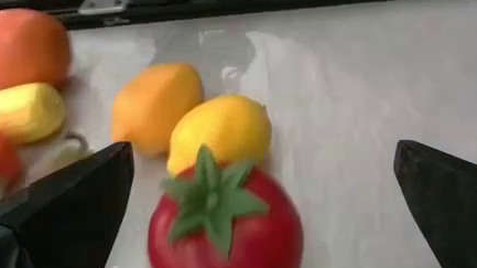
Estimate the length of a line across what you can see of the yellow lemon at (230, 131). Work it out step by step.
Real size ≈ 5.7 cm
Edges: (169, 139), (270, 126)
Size in the image = √((270 - 169)² + (139 - 126)²) = 102 px
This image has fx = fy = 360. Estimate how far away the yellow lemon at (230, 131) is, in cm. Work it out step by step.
Depth = focal length × real size / size in the image = 360 × 5.7 / 102 = 20.1 cm
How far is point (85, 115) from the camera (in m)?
0.283
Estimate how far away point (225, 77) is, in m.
0.295
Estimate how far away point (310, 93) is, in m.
0.269
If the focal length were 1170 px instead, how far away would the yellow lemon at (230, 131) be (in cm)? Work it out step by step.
Depth = focal length × real size / size in the image = 1170 × 5.7 / 102 = 65.4 cm
